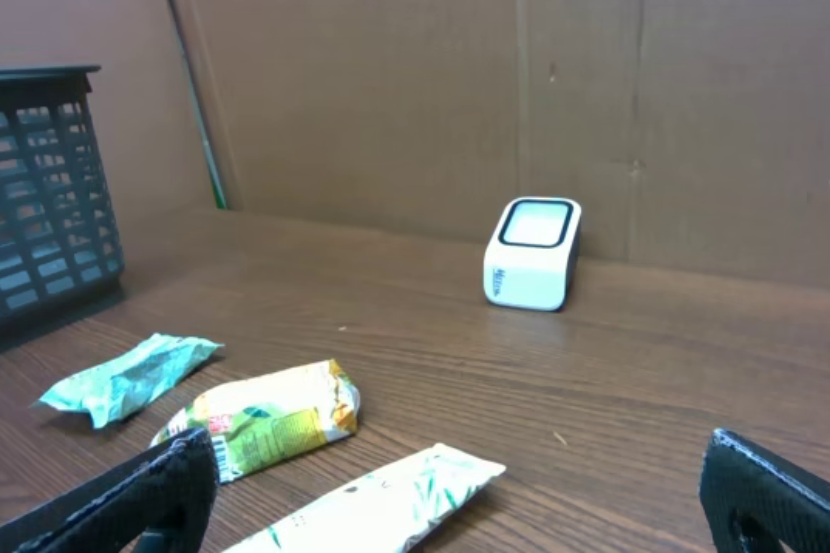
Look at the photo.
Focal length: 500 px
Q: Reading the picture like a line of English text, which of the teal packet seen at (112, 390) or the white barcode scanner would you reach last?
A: the white barcode scanner
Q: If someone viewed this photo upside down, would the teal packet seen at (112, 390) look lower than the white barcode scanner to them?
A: no
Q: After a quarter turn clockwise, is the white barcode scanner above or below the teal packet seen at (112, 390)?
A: below
